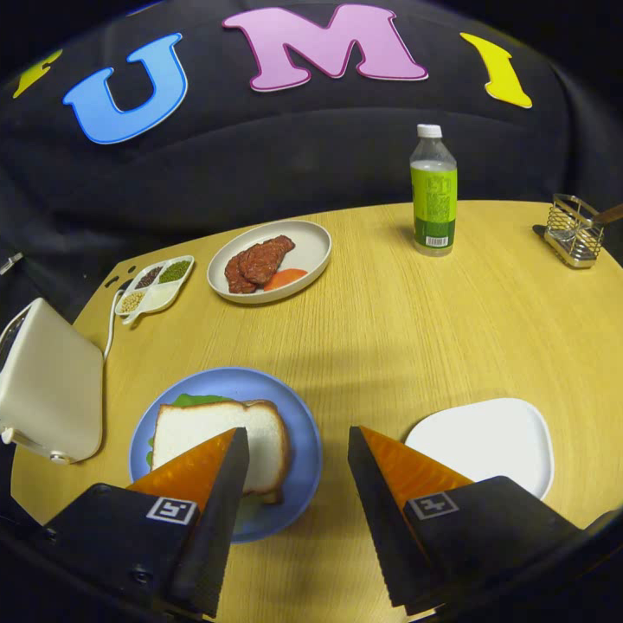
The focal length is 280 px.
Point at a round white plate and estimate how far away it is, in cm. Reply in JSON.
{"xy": [309, 258], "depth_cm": 42.4}
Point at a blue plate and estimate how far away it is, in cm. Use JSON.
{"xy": [240, 383], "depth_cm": 27.3}
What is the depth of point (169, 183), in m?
0.53
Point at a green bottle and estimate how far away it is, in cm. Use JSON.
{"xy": [432, 158], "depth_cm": 25.5}
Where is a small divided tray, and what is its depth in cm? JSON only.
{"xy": [150, 292], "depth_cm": 46.3}
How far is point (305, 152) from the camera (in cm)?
47.0
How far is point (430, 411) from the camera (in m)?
0.22
